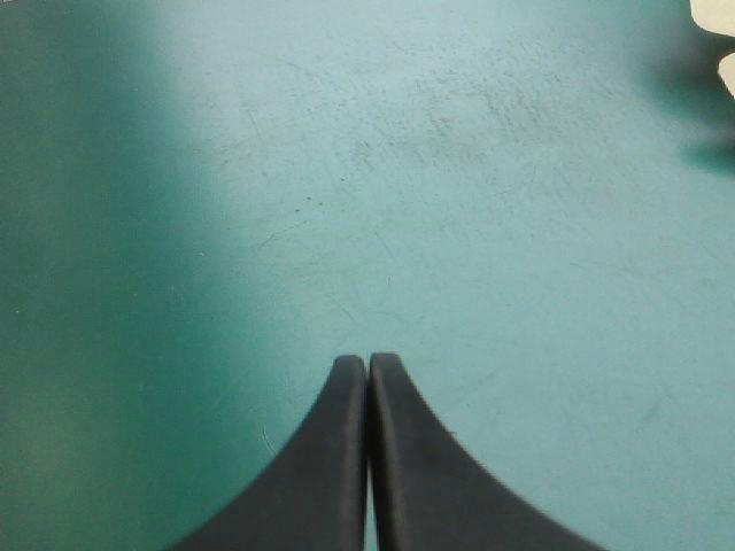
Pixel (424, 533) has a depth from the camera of 6.0 centimeters.
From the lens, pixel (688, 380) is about 29.0 centimeters away.
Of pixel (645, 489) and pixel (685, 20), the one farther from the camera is pixel (685, 20).
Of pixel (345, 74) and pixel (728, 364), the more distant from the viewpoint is pixel (345, 74).
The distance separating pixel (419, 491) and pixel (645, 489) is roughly 23.4 centimeters.
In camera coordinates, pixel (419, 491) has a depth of 7.0 centimeters.
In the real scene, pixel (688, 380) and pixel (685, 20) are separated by 39.3 centimeters, point to point.
